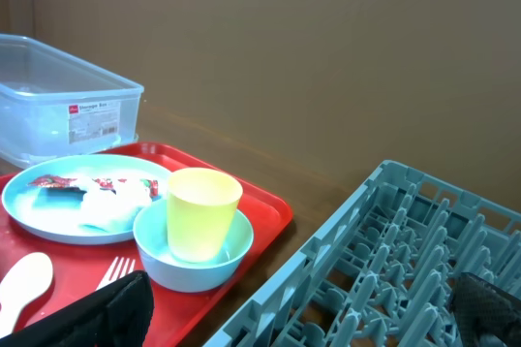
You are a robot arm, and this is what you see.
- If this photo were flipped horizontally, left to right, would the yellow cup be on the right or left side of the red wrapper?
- Left
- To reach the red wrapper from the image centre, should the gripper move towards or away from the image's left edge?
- Towards
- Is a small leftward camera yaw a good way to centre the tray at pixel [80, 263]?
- Yes
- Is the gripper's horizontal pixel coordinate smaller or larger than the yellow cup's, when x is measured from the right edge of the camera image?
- Smaller
